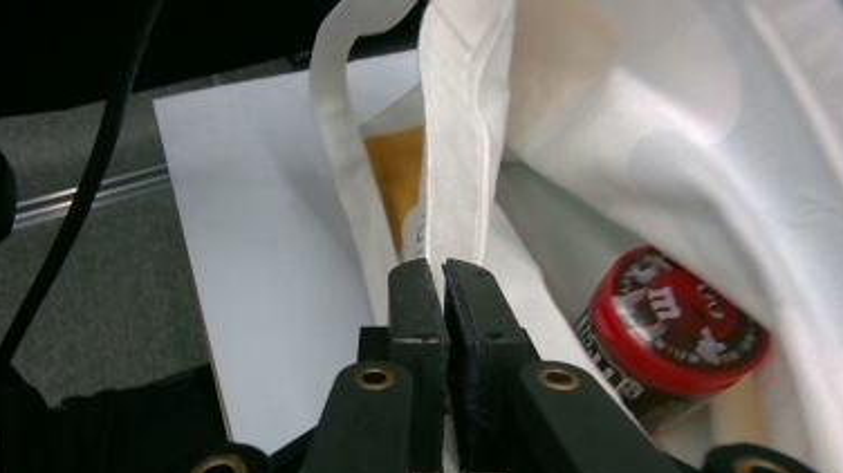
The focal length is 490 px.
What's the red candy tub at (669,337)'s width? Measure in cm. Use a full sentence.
Width-wise, the red candy tub at (669,337) comes in at 5.5 cm.

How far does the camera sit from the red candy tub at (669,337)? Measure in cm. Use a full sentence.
Looking through the camera, the red candy tub at (669,337) is about 18.7 cm away.

